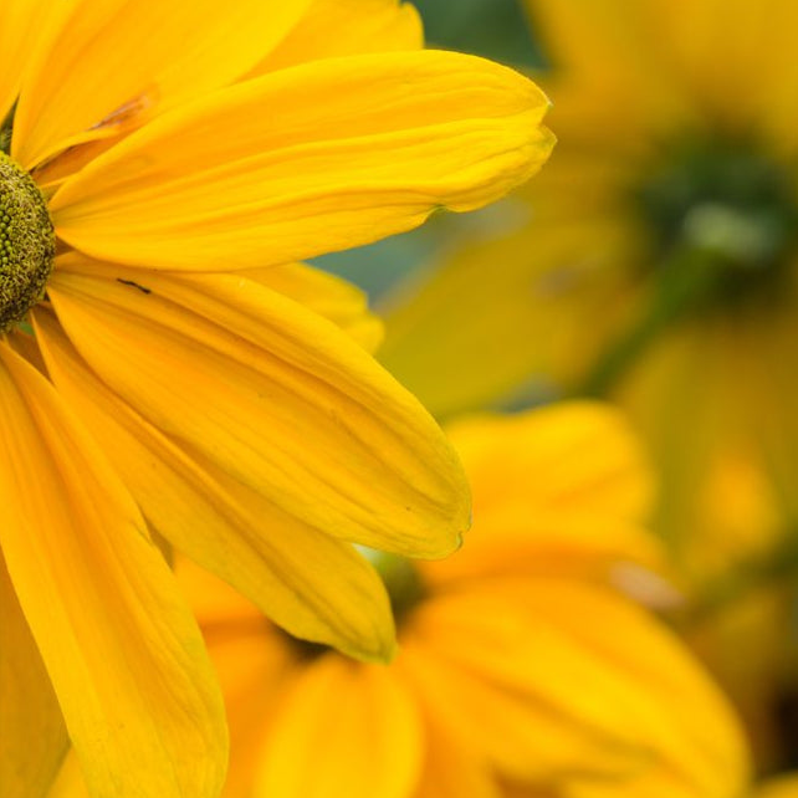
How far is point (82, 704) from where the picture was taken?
263 mm
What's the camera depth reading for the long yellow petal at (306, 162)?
269 mm
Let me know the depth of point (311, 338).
265 mm
